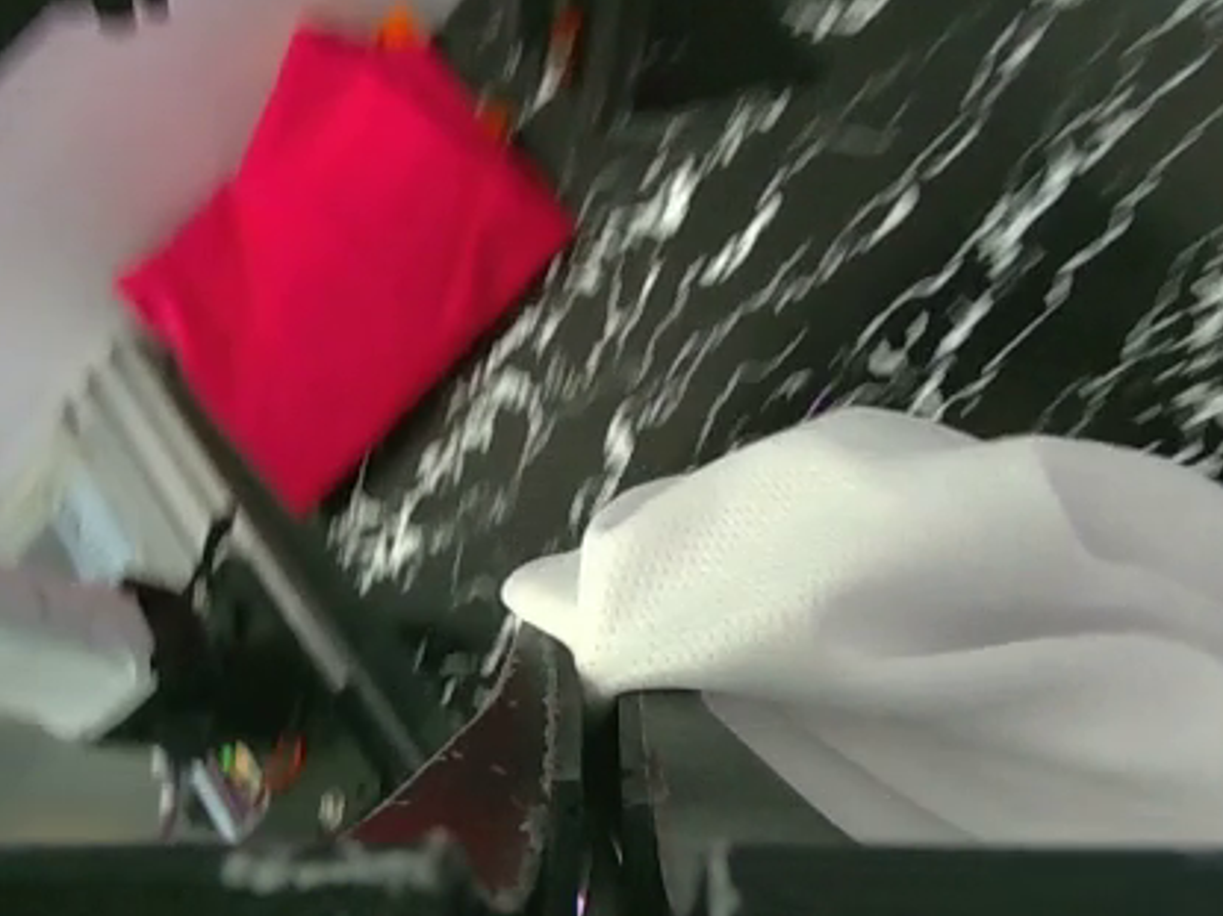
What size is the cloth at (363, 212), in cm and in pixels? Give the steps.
Actual size ~ 24.8 cm
Endpoints: (192, 390), (473, 100)
Size in pixels = sqrt((473 - 192)**2 + (390 - 100)**2) = 404 px
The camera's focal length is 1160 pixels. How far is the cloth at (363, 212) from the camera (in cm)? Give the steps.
Distance from the camera = focal length * actual size / size in pixels = 1160 * 24.8 / 404 = 71.2 cm
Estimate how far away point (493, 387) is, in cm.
68.5
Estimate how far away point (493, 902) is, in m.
0.042
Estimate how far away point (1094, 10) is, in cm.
56.6
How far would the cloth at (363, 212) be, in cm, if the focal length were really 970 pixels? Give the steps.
Distance from the camera = focal length * actual size / size in pixels = 970 * 24.8 / 404 = 59.5 cm
